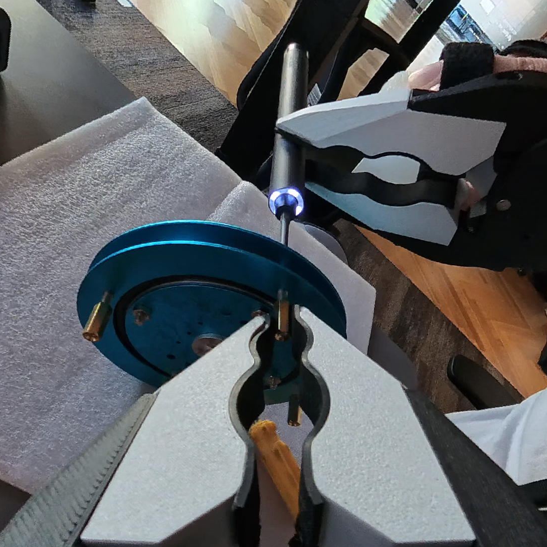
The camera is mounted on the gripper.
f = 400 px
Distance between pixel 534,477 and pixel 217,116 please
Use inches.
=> 79.4
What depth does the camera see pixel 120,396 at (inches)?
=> 8.0
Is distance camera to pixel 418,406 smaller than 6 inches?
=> yes
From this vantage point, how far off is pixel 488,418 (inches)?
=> 12.5
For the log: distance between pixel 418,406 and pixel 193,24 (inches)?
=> 109.3
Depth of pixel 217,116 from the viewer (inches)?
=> 80.4
